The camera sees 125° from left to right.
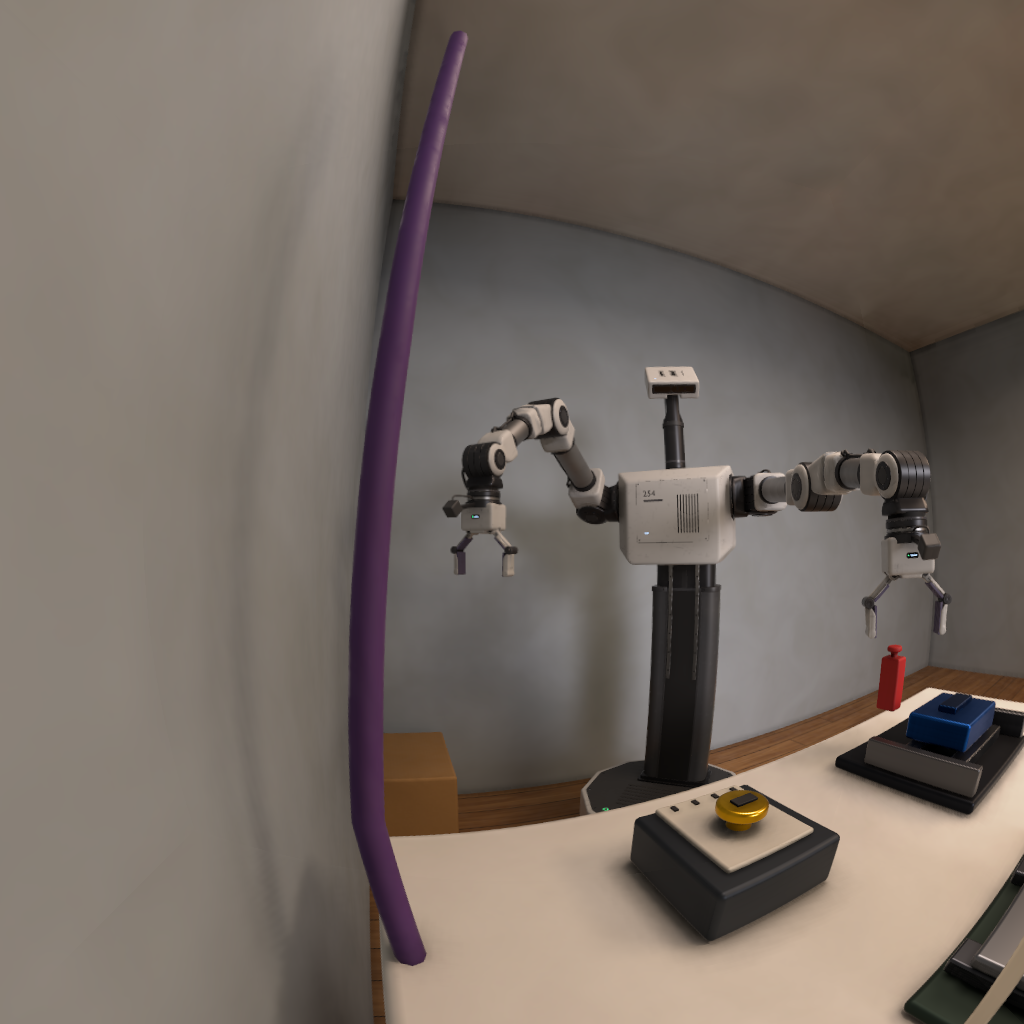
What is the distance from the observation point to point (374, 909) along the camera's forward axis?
957mm

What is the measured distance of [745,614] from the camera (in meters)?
2.157

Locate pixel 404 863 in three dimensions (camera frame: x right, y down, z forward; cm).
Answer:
(-10.2, 33.5, 35.2)

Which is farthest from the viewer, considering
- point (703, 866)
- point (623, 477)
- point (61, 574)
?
point (623, 477)

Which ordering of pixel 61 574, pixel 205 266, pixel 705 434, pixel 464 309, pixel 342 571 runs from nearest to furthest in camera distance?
pixel 61 574 < pixel 205 266 < pixel 342 571 < pixel 464 309 < pixel 705 434

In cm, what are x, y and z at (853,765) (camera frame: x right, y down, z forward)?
(44.3, 32.9, 43.4)

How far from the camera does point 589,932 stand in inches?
10.19

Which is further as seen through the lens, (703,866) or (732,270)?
(732,270)

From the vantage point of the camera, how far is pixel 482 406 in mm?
1895

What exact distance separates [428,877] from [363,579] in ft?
0.968

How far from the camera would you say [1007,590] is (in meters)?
2.045

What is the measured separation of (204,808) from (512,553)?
2.218 ft

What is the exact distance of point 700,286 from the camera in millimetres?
2269

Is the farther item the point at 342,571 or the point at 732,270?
the point at 732,270

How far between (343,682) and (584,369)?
162.2 centimetres

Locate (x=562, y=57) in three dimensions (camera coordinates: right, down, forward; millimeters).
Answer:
(174, -1570, 1076)

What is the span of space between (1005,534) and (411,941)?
4.179m

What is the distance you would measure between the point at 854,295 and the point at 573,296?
2.082m

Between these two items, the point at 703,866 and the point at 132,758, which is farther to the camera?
the point at 703,866

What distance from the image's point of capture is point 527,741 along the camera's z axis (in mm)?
1826

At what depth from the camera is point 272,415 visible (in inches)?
16.14

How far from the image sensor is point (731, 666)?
211.5 centimetres

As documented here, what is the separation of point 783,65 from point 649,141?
678 mm
